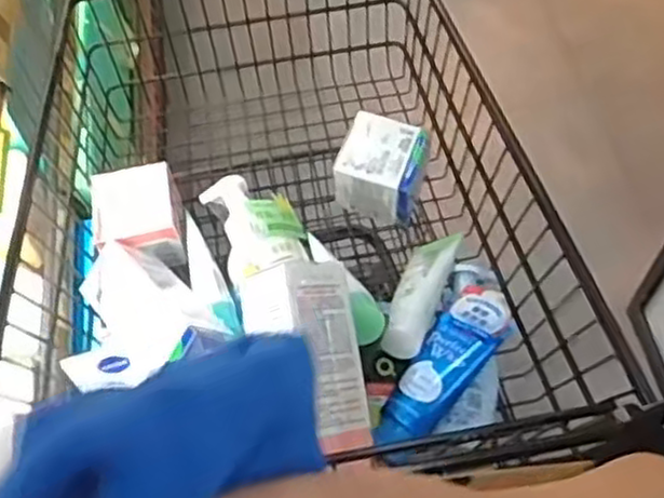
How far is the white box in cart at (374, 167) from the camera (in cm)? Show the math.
Edges: (393, 119), (364, 217)
True size ≈ 10.6 cm
Size in pixels = √((393 − 364)² + (217 − 119)²) = 102 px
Focal length ≈ 770 px
Distance from the camera = focal length × true size ÷ size in pixels = 770 × 10.6 ÷ 102 = 80.0 cm
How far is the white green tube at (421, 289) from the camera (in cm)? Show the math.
Edges: (449, 235), (400, 360)
True size ≈ 12.6 cm
Size in pixels = √((449 − 400)² + (360 − 235)²) = 134 px
Distance from the camera = focal length × true size ÷ size in pixels = 770 × 12.6 ÷ 134 = 72.4 cm
